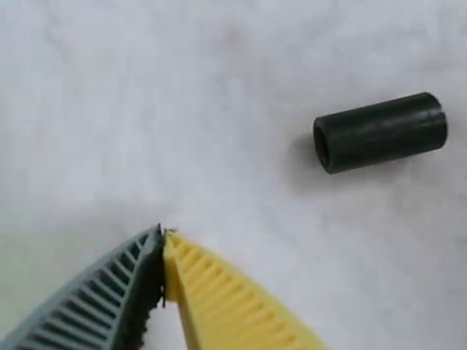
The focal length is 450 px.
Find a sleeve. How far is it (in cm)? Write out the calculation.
Position in the image: (379, 133)
Endpoints: (373, 104), (387, 161)
Apparent size = √((387 - 373)² + (161 - 104)²) = 59 px
Physical size ≈ 1.8 cm
Distance = focal length × physical size / apparent size = 450 × 1.8 / 59 = 13.7 cm
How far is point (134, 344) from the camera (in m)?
0.09
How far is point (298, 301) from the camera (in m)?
0.14
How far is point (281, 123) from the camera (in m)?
0.15
